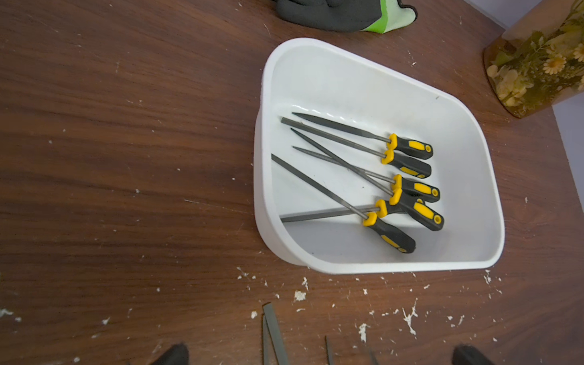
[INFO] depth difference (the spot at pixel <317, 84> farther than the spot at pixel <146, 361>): 74 mm
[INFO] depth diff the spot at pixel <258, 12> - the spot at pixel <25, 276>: 123 mm
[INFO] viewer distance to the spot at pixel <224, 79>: 247 mm
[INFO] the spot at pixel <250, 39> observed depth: 271 mm
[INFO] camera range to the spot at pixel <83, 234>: 177 mm
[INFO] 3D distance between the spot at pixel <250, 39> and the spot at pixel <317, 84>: 83 mm
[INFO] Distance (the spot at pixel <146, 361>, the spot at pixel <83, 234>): 82 mm
